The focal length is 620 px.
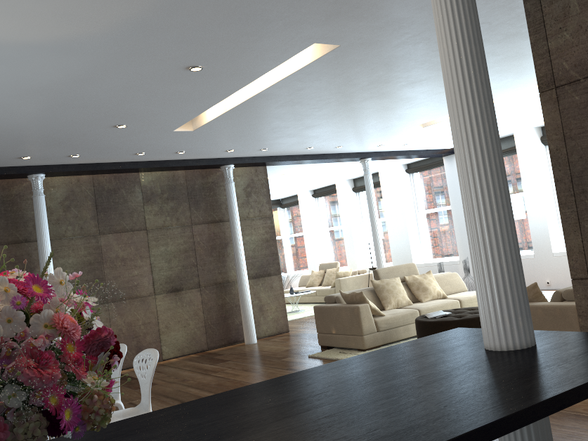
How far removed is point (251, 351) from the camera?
30.1 feet

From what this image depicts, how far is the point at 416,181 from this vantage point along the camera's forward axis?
14.5m

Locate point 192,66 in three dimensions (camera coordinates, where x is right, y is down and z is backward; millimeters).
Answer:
(-840, -1272, -5109)

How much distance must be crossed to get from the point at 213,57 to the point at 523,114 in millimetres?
6546

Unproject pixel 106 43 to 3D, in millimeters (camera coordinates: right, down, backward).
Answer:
(-1316, -1240, -4346)

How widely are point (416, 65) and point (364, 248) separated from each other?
34.2ft

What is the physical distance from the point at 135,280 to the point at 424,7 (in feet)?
21.0

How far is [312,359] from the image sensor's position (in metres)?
7.79

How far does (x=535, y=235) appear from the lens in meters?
11.5

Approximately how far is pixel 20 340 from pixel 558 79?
2920 millimetres

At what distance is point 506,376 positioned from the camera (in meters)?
1.81

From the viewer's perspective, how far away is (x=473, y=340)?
242cm

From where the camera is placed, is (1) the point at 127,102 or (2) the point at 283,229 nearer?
(1) the point at 127,102

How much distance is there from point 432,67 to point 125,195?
5242 mm

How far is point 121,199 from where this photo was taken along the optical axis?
9406mm

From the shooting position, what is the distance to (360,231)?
45.5 ft

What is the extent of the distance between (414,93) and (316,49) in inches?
87.3

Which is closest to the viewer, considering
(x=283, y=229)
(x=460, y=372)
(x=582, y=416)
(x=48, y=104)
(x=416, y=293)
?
(x=460, y=372)

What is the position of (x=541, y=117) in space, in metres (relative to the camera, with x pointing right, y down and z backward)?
(4.16, -1.73, -10.42)

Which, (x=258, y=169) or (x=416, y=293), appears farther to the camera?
(x=258, y=169)

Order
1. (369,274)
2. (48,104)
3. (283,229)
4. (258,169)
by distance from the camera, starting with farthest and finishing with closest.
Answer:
(283,229), (369,274), (258,169), (48,104)

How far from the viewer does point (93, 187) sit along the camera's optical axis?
920cm

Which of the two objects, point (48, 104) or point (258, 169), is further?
point (258, 169)
